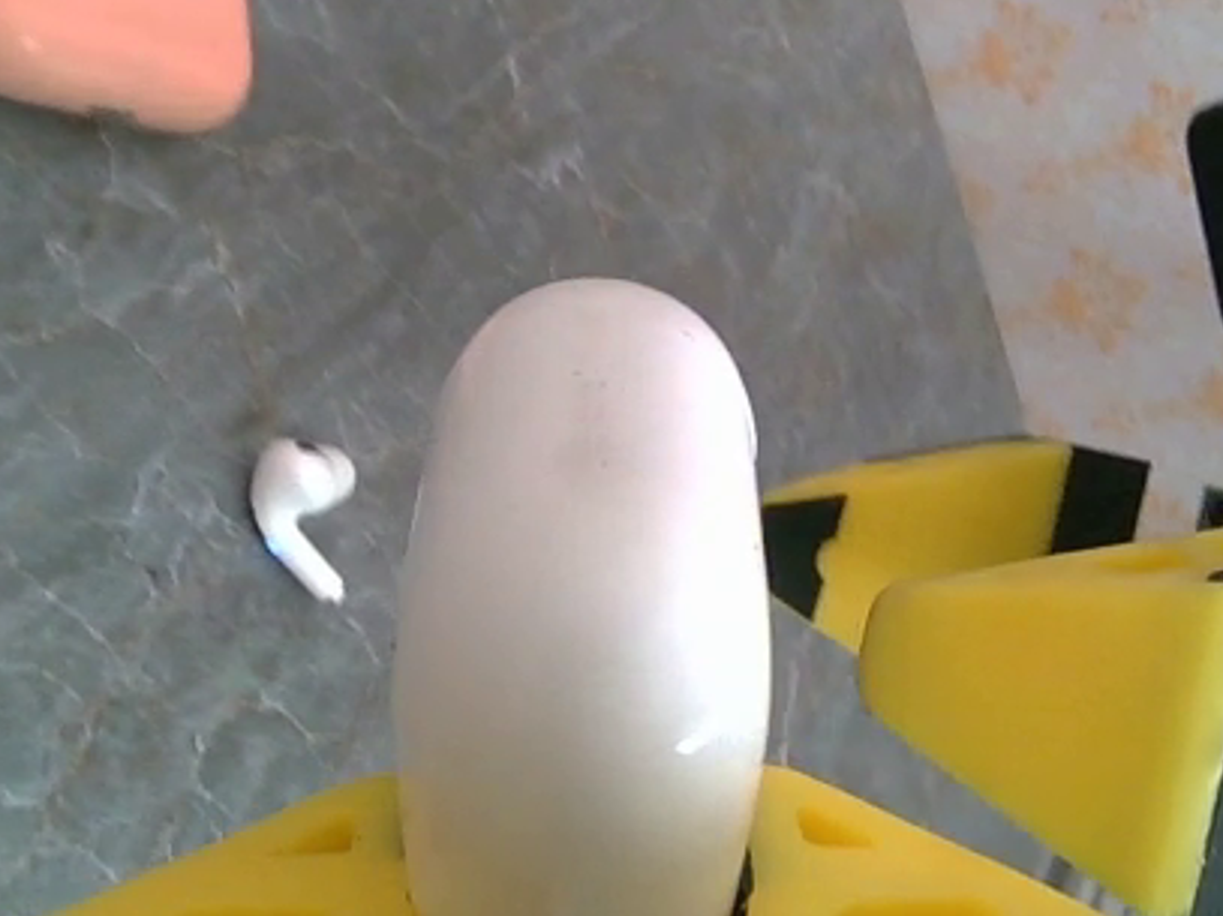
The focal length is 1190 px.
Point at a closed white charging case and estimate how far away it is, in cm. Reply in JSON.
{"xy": [578, 641], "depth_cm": 6.2}
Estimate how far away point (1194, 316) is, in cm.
62.8
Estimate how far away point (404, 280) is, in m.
0.28
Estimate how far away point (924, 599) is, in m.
0.13
